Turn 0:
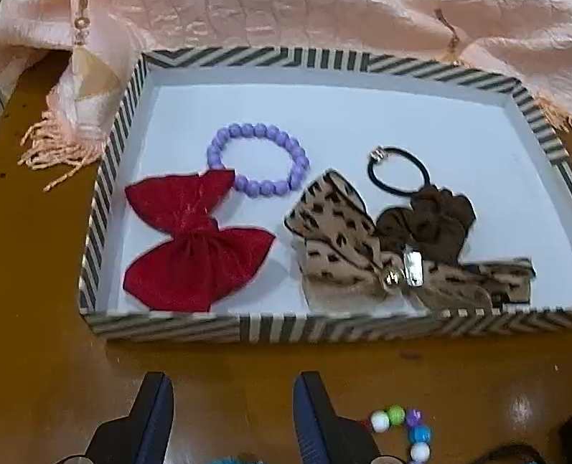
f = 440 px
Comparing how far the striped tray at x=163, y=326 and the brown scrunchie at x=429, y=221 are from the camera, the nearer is the striped tray.
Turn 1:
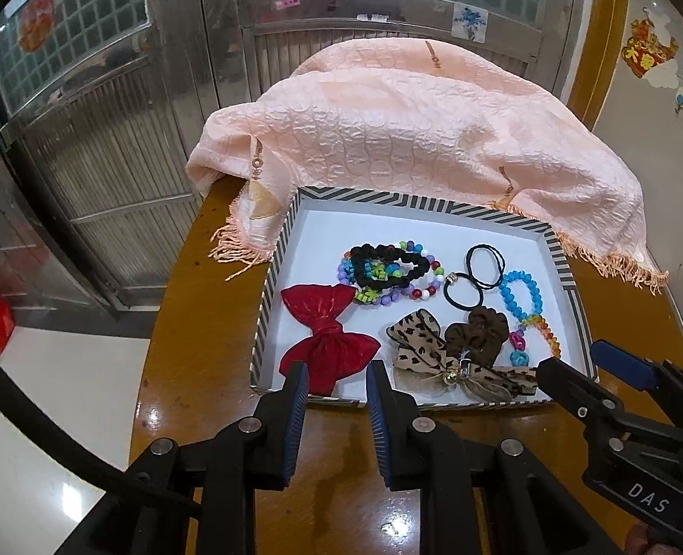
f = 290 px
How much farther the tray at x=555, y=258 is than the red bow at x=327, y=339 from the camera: 2.4 inches.
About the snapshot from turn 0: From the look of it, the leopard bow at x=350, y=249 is 9.1 inches from the camera.
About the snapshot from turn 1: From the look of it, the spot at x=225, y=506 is 1.8 inches from the camera.
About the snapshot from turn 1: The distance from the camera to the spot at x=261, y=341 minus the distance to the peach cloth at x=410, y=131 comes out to -3.1 inches.
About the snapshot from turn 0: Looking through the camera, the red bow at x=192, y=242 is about 9.2 inches away.
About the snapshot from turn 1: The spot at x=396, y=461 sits 2.6 inches from the camera.
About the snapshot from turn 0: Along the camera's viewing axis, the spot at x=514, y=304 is 8.8 inches out.
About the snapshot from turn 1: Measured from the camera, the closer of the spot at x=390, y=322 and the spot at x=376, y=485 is the spot at x=376, y=485.
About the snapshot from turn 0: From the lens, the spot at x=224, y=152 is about 12.0 inches away.
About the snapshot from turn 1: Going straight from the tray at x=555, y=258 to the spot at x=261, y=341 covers 13.9 inches.
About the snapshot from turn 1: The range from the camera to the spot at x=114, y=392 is 36.6 inches.
